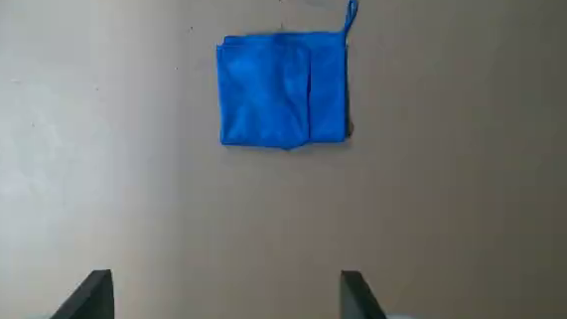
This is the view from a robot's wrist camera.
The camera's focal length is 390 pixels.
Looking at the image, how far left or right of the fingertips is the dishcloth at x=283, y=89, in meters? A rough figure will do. 0.05 meters right.
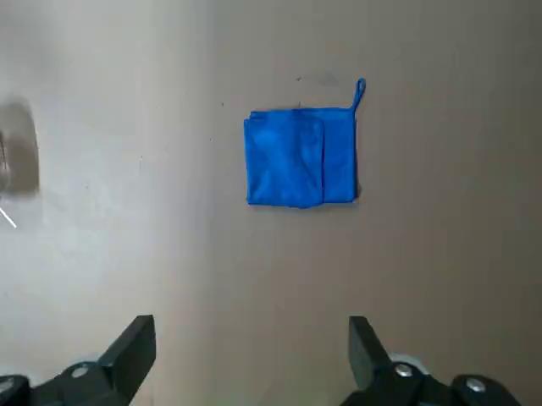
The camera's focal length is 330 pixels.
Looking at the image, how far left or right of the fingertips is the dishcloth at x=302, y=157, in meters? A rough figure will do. 0.05 meters right.
